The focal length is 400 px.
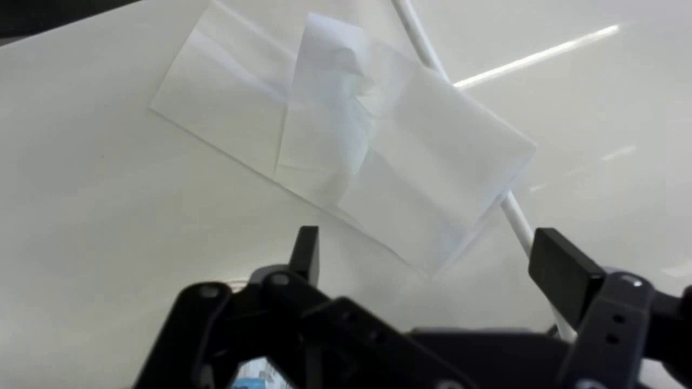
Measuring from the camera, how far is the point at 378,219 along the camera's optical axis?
0.305 m

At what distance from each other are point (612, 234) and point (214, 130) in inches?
13.49

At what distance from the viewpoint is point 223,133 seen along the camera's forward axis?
0.883 feet

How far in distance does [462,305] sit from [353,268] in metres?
0.103

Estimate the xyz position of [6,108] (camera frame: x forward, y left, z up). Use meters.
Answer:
(0.244, 0.210, 0.054)

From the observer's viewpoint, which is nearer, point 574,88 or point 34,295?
point 34,295

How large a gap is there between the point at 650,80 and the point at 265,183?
0.321 metres

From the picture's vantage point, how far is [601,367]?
0.243ft

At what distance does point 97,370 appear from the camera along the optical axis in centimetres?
29.1

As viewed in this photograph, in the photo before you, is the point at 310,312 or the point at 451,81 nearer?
the point at 310,312

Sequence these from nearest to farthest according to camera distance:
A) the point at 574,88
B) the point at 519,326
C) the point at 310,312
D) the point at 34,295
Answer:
1. the point at 310,312
2. the point at 34,295
3. the point at 574,88
4. the point at 519,326

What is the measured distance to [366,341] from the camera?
0.083 m

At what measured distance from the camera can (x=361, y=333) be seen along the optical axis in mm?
86

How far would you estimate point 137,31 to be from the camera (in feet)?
0.813

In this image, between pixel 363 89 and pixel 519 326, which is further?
pixel 519 326

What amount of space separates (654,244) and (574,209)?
0.096m

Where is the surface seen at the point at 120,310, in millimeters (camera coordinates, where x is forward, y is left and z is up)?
(284, 163, -82)

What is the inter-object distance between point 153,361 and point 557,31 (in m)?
0.333

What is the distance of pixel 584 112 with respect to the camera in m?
0.319

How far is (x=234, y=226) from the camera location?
285 mm

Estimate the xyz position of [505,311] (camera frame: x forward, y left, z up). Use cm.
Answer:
(34.7, -13.7, -10.1)

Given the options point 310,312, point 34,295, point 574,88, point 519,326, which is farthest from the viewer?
point 519,326

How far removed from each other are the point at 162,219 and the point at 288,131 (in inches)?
4.18
